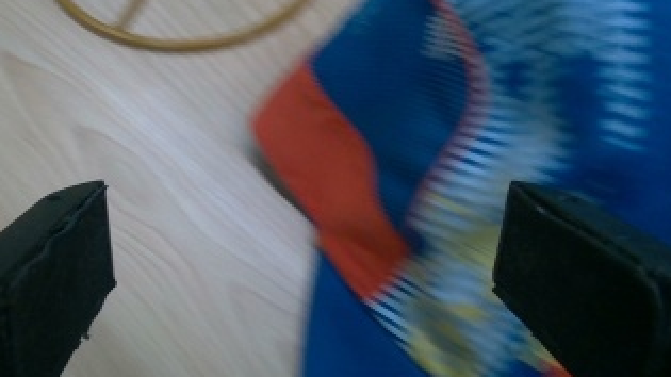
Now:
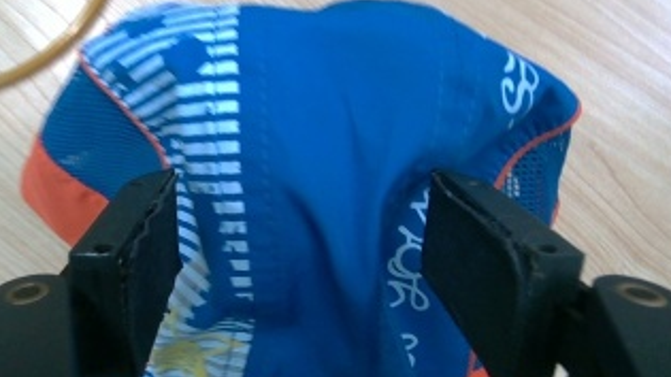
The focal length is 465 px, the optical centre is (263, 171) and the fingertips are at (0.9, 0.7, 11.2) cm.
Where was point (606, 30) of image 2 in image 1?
out of view
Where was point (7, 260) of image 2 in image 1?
[212, 194]
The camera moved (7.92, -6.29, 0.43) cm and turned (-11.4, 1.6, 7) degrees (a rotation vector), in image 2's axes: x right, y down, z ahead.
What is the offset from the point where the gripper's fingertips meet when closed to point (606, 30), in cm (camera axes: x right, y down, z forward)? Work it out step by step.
In image 1: out of view, so can't triangulate
Depth by eye ~ 22.9 cm
Right of the camera ~ 17.1 cm
Down from the camera ~ -7.0 cm
Offset = (right, down, depth) - fingertips = (17.1, -7.0, 22.9) - (0.9, 0.7, 11.2) = (16.2, -7.7, 11.7) cm
Between the fingers? no
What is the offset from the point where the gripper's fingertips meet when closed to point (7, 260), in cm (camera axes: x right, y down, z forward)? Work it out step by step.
In image 1: (212, 194)
Lens distortion: small
Without the rotation = (212, 194) rotated by (11.4, -1.6, -7) degrees = (196, 108)
Shift in x = 196 - 7 = 189 px
Pixels from centre = 196 - 263 = -67 px
Depth = (focal length * move right - pixels from centre * move ahead) / shift = (465 * 7.92 - (-67) * 0.43) / 189 = (3682.8 - (-28.81)) / 189 = 3711.61 / 189 = 19.6 cm
Right of the camera = (x - centre x) * depth / focal length = (7 - 263) * 19.6 / 465 = -10.8 cm
Down from the camera = (y - centre y) * depth / focal length = (260 - 171) * 19.6 / 465 = 3.8 cm
Offset = (right, down, depth) - fingertips = (-10.8, 3.8, 19.6) - (0.9, 0.7, 11.2) = (-11.7, 3.1, 8.4) cm
Between the fingers? no
